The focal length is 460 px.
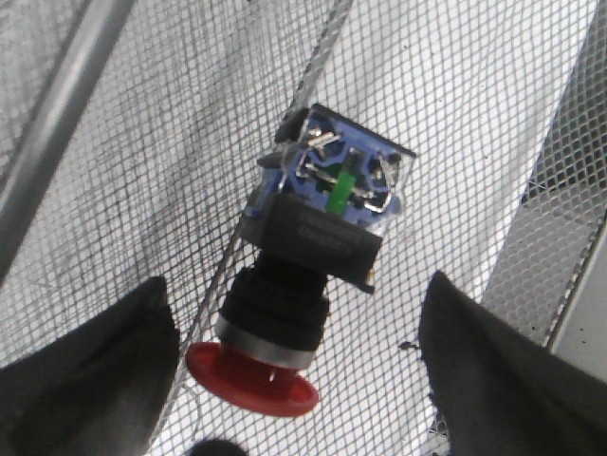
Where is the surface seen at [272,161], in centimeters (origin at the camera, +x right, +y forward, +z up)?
(-0.8, 12.4, 1.2)

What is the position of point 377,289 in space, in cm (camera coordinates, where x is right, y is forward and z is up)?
(3.8, 24.2, -4.3)

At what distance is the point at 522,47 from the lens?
0.250 meters

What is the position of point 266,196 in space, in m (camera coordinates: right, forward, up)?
(-0.010, 0.120, 0.003)

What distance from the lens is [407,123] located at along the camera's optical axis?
244mm

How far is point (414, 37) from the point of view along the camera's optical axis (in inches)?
9.63

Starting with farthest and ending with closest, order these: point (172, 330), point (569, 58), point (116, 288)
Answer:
point (569, 58)
point (116, 288)
point (172, 330)

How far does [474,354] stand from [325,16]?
0.646ft

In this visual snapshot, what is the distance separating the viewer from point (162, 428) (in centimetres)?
23.2

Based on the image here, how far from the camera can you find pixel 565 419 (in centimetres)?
6.8

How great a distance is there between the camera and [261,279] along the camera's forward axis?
0.120 metres

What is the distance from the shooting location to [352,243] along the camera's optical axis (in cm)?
12.0

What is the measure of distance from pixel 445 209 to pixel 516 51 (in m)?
0.092

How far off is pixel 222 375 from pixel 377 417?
0.153 metres

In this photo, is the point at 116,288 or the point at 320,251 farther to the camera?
the point at 116,288

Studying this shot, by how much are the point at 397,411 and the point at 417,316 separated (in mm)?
50

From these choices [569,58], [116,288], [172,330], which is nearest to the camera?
[172,330]

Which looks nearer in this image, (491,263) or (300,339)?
(300,339)

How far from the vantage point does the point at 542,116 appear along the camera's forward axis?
9.87 inches

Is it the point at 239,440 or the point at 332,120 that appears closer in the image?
the point at 332,120

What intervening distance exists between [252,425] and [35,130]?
0.179 m

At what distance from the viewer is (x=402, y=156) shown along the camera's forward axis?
0.123m

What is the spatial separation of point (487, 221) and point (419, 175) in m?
0.044
